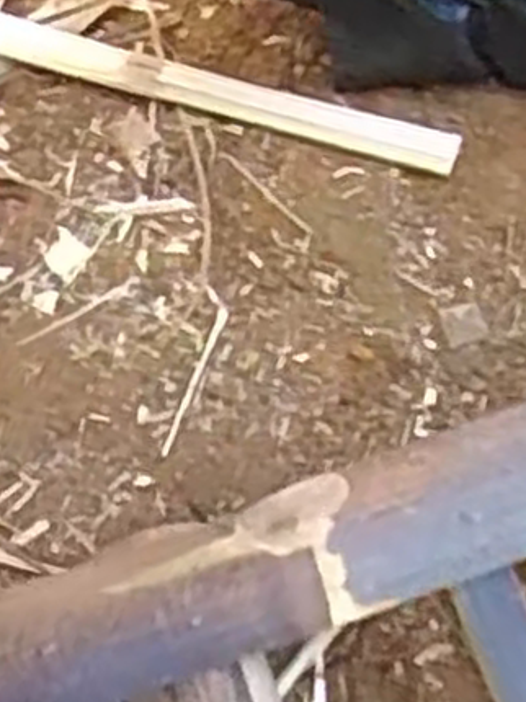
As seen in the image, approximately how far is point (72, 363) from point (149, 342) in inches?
1.37

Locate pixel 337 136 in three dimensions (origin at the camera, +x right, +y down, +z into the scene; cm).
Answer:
(3.6, -10.3, 58.1)

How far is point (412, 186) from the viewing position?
57.3 centimetres

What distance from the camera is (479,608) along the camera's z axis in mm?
420

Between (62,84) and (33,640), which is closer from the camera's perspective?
(33,640)

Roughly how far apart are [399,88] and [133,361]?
19.3cm

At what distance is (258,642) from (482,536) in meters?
0.083

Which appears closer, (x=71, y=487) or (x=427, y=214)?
(x=71, y=487)

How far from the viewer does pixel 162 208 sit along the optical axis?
571 millimetres

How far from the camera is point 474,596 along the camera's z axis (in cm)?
42.0

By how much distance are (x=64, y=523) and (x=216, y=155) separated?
0.192 meters

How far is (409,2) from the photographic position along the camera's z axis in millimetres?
541

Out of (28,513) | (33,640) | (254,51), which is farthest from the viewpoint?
(254,51)

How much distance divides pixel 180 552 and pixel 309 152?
9.29 inches

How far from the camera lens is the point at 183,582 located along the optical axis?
40.8cm

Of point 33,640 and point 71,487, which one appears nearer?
point 33,640

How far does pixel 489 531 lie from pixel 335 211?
0.638 ft

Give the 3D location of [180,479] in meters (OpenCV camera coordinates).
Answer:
(-0.034, 0.052, 0.510)

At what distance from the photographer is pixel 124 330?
1.781 feet

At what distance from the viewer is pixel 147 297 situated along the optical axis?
55.1 centimetres

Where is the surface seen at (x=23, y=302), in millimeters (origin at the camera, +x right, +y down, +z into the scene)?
(-108, -22, 549)

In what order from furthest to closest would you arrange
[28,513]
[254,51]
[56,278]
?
[254,51]
[56,278]
[28,513]

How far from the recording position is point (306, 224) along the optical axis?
22.21 inches
